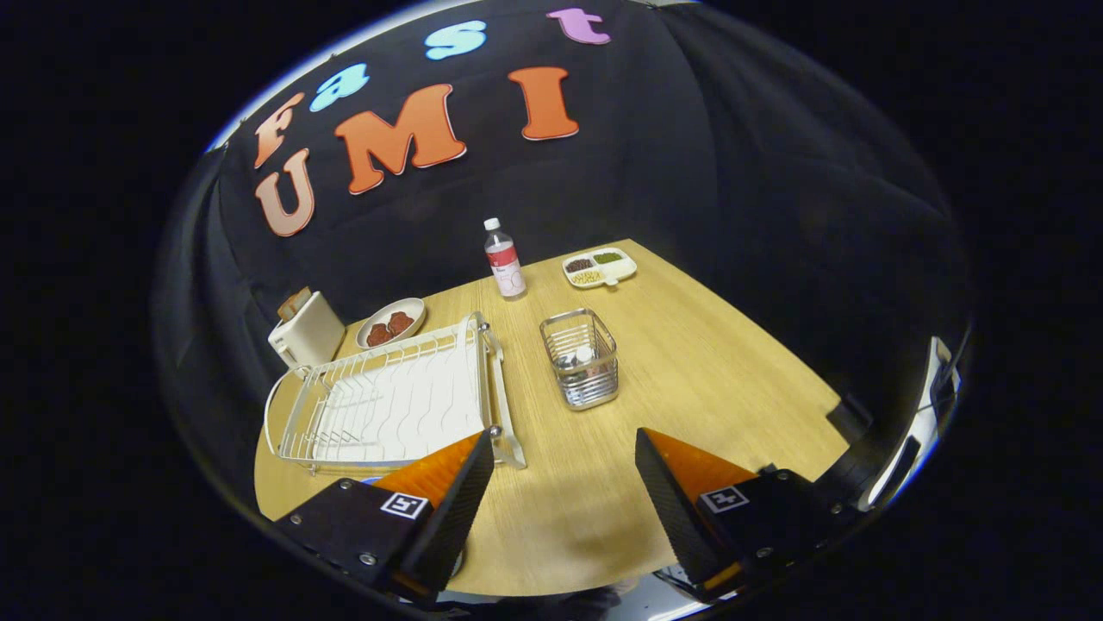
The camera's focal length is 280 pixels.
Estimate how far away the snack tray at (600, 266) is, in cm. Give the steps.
Real size ≈ 15.8 cm
Edge pixels: (566, 277), (633, 260)
Size in the image = √((633 - 566)² + (277 - 260)²) = 69 px
Depth = focal length × real size / size in the image = 280 × 15.8 / 69 = 64.1 cm
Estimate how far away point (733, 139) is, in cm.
51.5
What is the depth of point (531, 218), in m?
0.714
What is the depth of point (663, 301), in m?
0.483
